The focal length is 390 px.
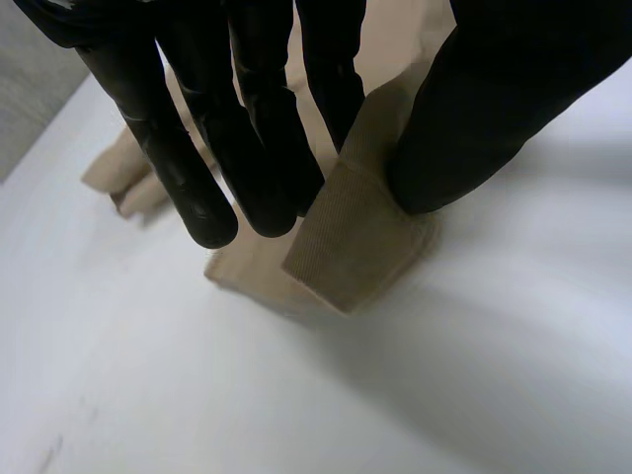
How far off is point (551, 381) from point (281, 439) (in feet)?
0.46

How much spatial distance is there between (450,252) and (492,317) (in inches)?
1.67

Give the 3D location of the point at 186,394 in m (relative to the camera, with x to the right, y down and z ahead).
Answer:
(-0.088, 0.103, 0.258)

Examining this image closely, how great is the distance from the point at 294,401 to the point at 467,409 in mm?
93

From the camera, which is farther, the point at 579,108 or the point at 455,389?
the point at 579,108

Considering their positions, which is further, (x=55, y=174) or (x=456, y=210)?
(x=55, y=174)

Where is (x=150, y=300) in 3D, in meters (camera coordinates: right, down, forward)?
(-0.137, 0.050, 0.319)

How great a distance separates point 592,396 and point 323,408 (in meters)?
0.13

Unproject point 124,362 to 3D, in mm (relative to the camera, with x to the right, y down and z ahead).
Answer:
(-149, 95, 299)

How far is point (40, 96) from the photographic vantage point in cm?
69.8

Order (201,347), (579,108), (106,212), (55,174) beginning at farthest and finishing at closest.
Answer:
(55,174) > (106,212) > (201,347) > (579,108)

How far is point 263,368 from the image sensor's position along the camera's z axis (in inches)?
9.46

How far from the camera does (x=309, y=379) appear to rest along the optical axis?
0.732 feet

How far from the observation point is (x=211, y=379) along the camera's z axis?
0.834 ft

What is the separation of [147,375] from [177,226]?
0.431 ft

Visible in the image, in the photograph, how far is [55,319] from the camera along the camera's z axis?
37.3 cm

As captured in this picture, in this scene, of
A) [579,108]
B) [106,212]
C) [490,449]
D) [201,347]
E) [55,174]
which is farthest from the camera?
[55,174]

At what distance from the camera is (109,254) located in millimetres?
384

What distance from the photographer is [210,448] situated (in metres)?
0.23

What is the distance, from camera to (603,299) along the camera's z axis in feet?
0.58

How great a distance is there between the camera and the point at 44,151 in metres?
0.65

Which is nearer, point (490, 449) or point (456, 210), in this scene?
point (490, 449)

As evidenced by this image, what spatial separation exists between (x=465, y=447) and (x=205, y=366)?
16.7cm
